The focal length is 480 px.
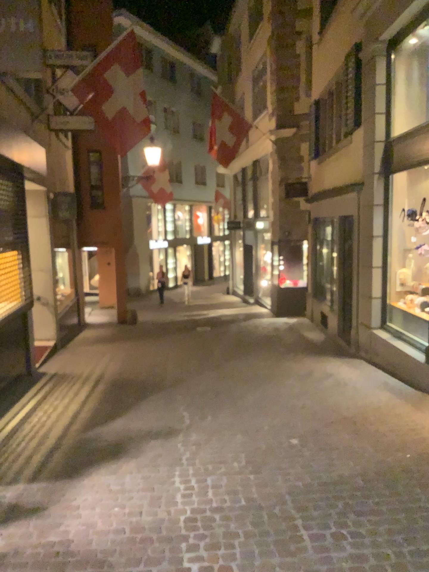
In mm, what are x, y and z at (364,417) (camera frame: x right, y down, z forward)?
(1478, 1355, 4715)

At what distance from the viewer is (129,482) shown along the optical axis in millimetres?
3490

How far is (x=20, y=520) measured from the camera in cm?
301

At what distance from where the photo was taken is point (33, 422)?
4.79 m

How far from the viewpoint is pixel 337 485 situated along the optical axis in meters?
3.39

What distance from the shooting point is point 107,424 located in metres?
4.71

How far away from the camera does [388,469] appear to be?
3615 millimetres

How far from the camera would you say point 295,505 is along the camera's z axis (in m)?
3.14

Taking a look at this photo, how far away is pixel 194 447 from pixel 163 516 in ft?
3.69

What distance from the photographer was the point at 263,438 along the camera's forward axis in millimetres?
4309

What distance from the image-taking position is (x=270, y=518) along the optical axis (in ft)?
9.83

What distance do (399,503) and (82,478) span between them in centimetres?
223

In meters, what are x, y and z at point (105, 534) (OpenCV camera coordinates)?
(-0.64, 1.50, 2.84)

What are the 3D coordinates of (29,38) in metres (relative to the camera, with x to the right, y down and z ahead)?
(-1.57, -2.05, 4.08)
